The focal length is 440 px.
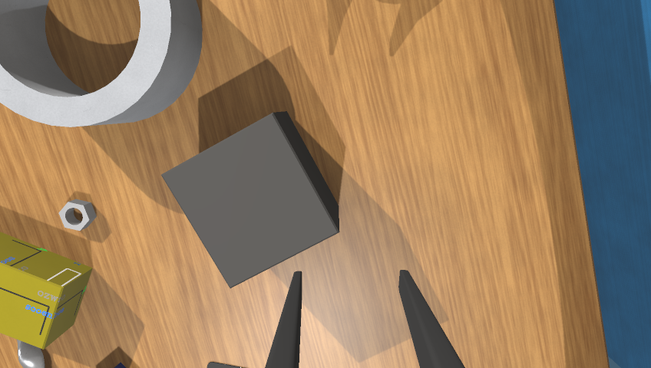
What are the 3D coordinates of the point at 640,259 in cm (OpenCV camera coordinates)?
(34.6, 8.3, 48.2)

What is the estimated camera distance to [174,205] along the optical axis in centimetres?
26.6

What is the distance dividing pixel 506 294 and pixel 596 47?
13.54 inches

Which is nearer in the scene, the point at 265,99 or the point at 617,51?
the point at 265,99

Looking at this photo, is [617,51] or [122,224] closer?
[122,224]

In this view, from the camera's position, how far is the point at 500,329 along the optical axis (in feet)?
0.903

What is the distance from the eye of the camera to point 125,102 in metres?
0.208

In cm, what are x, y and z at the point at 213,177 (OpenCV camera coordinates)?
(-5.2, -0.3, 20.3)

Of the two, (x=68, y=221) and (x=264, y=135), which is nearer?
(x=264, y=135)

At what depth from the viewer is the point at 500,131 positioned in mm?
254

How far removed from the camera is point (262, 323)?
0.913 ft

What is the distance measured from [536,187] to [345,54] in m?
0.136

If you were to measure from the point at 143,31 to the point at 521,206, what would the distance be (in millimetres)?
225

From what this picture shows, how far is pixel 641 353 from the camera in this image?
525 millimetres

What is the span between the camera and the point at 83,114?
21.0cm

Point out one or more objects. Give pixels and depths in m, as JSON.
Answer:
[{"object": "nut", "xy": [71, 218], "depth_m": 0.265}, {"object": "box", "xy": [256, 198], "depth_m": 0.204}]

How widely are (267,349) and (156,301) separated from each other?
7.6cm

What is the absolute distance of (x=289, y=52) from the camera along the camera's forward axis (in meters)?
0.249
